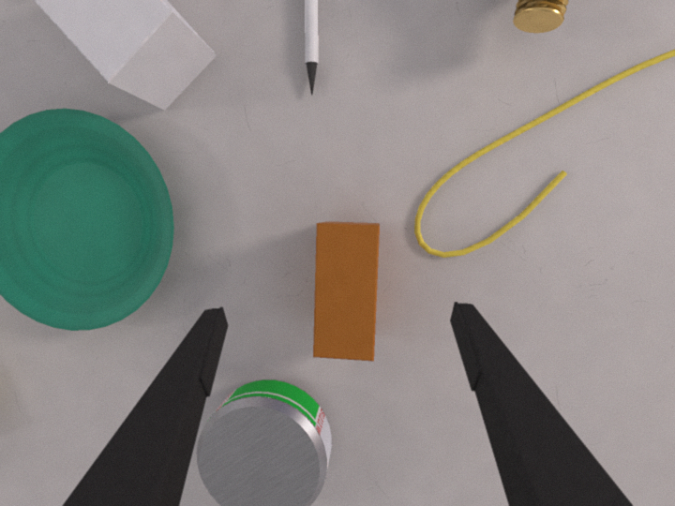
What depth does the camera see the plate located at <80, 220> at (centimeters)? 27.6 centimeters
Give the 3D distance separating the box located at <134, 44> and the can located at <265, 447>. (in centimeters) 24.1 centimeters
What's the camera depth reading for the can located at <265, 447> (centimeters)? 24.6 centimeters
